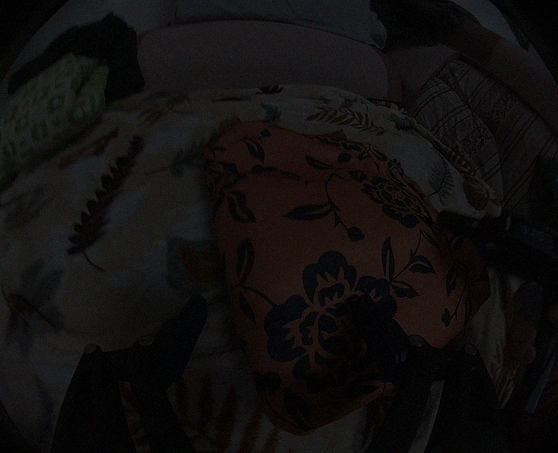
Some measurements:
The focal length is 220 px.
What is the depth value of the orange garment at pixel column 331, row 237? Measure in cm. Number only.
12.6

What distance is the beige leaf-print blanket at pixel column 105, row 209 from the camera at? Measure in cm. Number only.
18.3

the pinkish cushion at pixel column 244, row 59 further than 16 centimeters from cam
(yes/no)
yes

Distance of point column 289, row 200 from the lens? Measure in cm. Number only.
14.1

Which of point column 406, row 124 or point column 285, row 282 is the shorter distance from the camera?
point column 285, row 282

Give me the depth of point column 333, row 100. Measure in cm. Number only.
40.1

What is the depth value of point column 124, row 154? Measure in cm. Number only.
22.6

